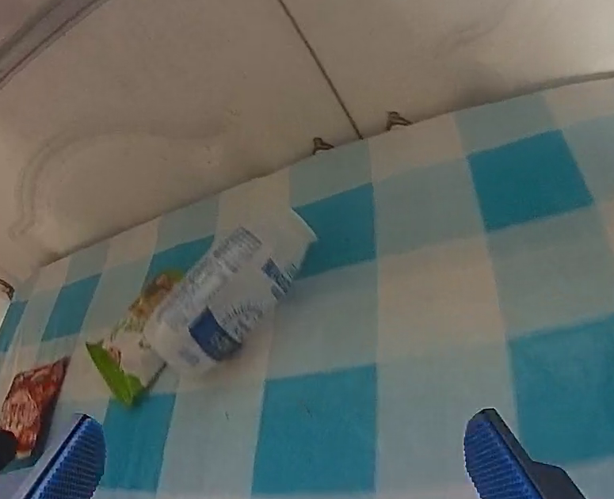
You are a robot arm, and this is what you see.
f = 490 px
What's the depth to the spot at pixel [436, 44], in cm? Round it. 26
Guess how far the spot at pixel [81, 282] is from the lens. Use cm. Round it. 37
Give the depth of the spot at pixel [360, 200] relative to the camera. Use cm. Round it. 27
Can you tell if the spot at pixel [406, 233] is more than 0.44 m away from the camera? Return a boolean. false
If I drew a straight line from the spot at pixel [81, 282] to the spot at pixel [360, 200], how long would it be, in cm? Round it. 24
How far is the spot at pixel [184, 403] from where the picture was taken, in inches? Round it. 9
